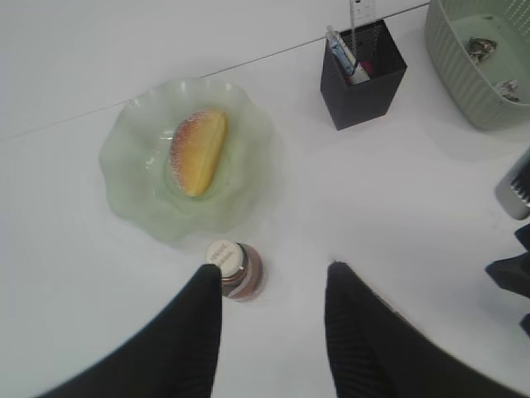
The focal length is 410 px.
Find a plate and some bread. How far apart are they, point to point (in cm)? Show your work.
Plate: at (142, 195), depth ≈ 51.8 cm
Bread: at (199, 137), depth ≈ 50.0 cm
Gap across the image ≈ 10.4 cm
Depth gap = 51.8 - 50.0 = 1.8 cm
Distance = √(gap across the image² + depth gap²) = √(10.4² + 1.8²) = 10.6 cm
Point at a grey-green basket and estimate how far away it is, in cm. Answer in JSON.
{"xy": [501, 21], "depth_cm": 59.4}
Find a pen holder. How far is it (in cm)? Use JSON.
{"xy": [354, 104], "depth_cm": 49.7}
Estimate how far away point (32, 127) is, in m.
0.596
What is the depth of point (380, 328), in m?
0.083
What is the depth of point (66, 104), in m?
0.605
